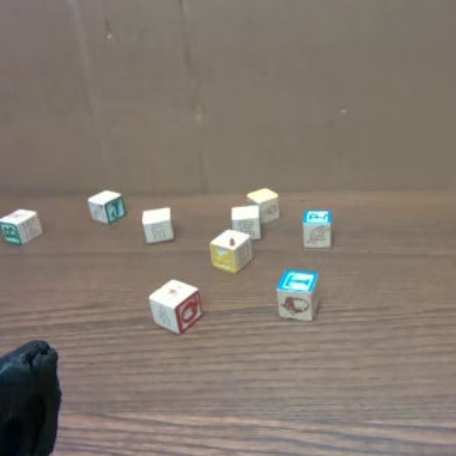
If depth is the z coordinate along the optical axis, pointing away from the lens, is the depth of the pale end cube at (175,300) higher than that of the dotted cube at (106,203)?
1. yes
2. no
2. no
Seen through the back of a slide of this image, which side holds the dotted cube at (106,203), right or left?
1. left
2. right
2. right
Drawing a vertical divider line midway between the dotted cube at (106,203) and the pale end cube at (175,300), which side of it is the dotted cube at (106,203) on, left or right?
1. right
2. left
2. left
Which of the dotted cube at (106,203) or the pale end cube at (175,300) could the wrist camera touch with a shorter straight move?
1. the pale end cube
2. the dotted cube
1. the pale end cube
